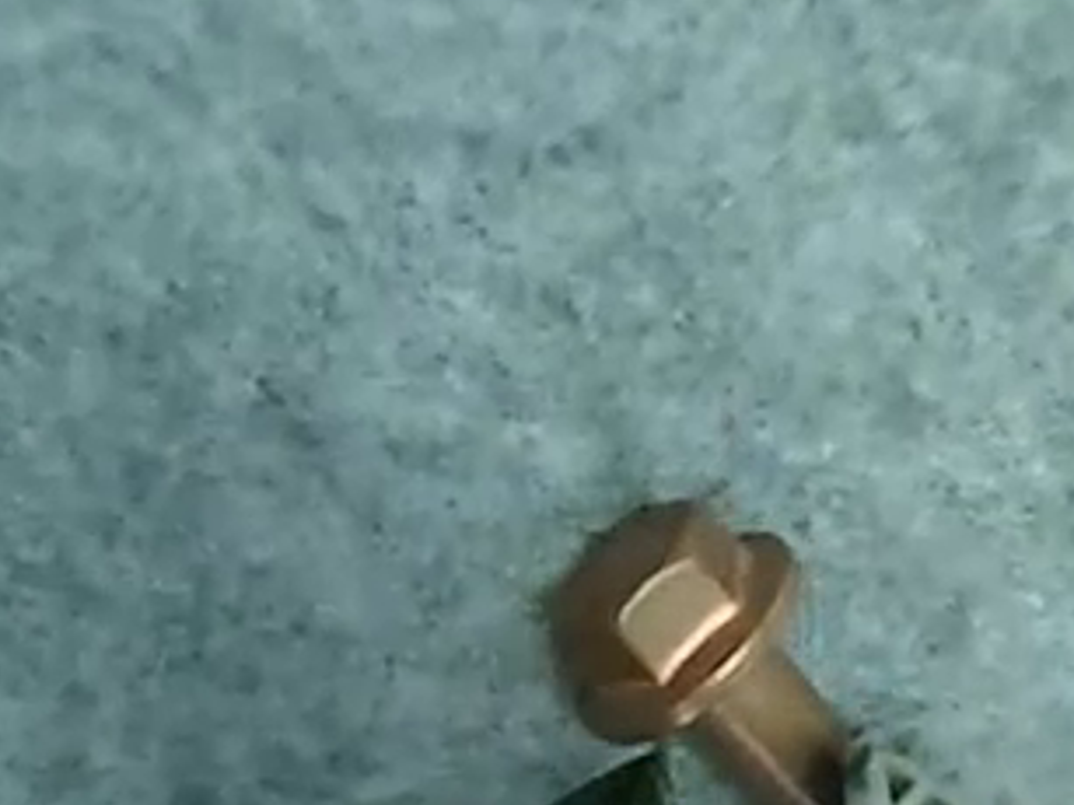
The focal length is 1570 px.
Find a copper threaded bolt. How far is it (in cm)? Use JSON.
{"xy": [669, 610], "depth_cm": 12.0}
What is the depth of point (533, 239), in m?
0.116
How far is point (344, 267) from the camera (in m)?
0.117
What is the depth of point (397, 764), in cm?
13.5
